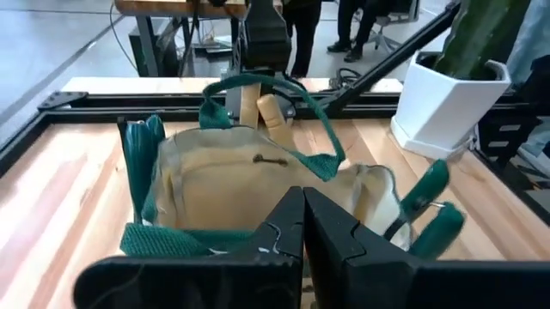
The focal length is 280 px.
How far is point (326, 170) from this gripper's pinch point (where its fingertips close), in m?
0.098

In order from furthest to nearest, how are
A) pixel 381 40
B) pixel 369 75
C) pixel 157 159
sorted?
pixel 381 40 > pixel 369 75 > pixel 157 159

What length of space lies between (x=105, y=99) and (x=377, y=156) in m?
0.506

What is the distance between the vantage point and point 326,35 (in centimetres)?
362.0

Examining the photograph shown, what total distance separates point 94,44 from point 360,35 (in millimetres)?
2963

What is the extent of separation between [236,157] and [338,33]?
11.678 feet

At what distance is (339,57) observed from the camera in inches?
123.69

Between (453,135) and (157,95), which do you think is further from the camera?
(157,95)

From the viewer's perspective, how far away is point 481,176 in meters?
0.439

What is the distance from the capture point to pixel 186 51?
2.380 metres

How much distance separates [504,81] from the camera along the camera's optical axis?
0.376 meters

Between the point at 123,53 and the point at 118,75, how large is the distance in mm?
552

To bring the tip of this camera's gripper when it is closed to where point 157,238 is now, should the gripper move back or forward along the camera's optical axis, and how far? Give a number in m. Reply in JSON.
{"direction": "forward", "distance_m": 0.049}

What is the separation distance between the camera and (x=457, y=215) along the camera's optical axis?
0.500 feet

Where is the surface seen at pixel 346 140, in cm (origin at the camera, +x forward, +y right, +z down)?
(49.2, 12.3, -2.9)

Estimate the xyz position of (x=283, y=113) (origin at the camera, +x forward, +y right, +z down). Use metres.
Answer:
(0.508, 0.011, -0.079)

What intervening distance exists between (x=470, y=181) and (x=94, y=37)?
12.899 ft

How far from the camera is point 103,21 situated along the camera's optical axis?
367.4 cm

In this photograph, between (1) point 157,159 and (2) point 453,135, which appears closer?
(1) point 157,159

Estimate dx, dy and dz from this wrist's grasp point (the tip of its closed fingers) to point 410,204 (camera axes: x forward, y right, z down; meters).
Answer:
(0.064, 0.074, 0.011)

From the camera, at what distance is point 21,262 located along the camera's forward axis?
0.944 ft

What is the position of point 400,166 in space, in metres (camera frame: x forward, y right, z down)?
(0.446, 0.199, 0.016)

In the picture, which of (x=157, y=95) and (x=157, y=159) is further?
(x=157, y=95)

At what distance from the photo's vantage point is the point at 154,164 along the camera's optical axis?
205mm

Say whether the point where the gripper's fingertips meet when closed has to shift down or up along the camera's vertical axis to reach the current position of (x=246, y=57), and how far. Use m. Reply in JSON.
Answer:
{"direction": "up", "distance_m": 0.176}

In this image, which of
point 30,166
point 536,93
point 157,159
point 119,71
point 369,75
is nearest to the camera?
point 157,159

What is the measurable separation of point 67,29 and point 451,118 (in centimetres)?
433.1
